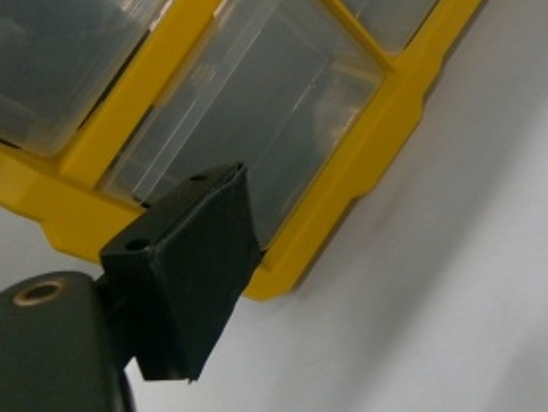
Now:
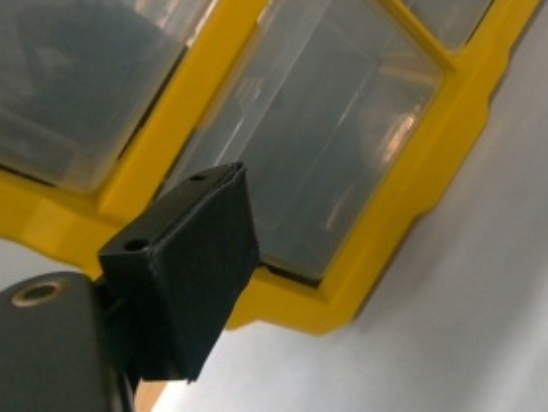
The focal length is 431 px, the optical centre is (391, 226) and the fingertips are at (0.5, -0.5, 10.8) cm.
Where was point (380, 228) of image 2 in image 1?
[321, 207]
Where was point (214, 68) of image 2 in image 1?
[173, 53]
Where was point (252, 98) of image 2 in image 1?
[205, 82]
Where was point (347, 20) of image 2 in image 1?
[302, 19]
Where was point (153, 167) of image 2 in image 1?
[112, 138]
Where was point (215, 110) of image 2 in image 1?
[171, 90]
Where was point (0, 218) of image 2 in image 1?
out of view
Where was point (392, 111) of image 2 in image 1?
[339, 104]
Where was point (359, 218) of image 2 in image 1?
[303, 198]
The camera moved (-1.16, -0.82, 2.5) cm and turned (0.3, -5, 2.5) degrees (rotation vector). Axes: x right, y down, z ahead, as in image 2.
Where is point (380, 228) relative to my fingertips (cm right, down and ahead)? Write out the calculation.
Match in image 1: (321, 207)
Lens distortion: small
With the camera's turn undone = (321, 207) rotated by (-0.3, 5, -2.5) degrees = (358, 212)
Shift in x = 358 − 380 = -22 px
Pixels from centre = 358 − 391 = -33 px
Depth = (focal length × move right − pixels from centre × move ahead) ÷ shift = (431 × (-1.16) − (-33) × 2.5) ÷ (-22) = (-499.96 − (-82.5)) ÷ (-22) = -417.46 ÷ (-22) = 19.0 cm
Right of the camera = (x − centre x) × depth ÷ focal length = (380 − 391) × 19.0 ÷ 431 = -0.5 cm
Down from the camera = (y − centre y) × depth ÷ focal length = (228 − 226) × 19.0 ÷ 431 = 0.1 cm
From the fingertips = (right, down, depth) − fingertips = (-0.5, 0.1, 19.0) − (0.5, -0.5, 10.8) = (-1.0, 0.6, 8.2) cm
If I closed now, would that point be between the fingertips? no
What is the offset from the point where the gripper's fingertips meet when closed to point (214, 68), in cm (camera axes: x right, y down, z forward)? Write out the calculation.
Match in image 1: (173, 53)
Lens distortion: small
With the camera's turn undone = (173, 53) rotated by (-0.3, 5, -2.5) degrees = (212, 71)
Shift in y = 71 − 68 = 3 px, too small to triangulate
Estimated depth ≈ 14.0 cm
Right of the camera = (x − centre x) × depth ÷ focal length = (214 − 391) × 14.0 ÷ 431 = -5.7 cm
Down from the camera = (y − centre y) × depth ÷ focal length = (68 − 226) × 14.0 ÷ 431 = -5.1 cm
From the fingertips = (right, down, depth) − fingertips = (-5.7, -5.1, 14.0) − (0.5, -0.5, 10.8) = (-6.2, -4.6, 3.2) cm
If I closed now, would that point be between the fingertips? no
